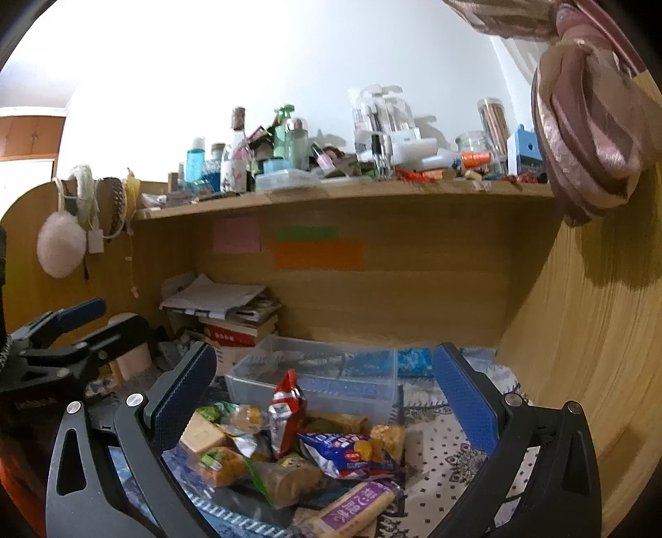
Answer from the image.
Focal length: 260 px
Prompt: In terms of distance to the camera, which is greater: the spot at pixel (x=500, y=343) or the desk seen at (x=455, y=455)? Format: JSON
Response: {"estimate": "spot at pixel (x=500, y=343)"}

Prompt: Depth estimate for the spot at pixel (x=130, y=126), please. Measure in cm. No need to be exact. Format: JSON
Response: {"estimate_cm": 69}

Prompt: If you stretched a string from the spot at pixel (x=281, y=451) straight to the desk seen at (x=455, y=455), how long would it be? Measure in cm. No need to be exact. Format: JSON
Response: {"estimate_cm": 23}

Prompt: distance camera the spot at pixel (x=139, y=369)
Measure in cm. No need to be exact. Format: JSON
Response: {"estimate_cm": 40}

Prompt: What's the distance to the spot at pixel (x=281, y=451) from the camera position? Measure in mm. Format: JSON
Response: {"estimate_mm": 253}

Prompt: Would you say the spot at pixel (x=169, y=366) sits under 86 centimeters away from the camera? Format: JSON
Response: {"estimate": true}

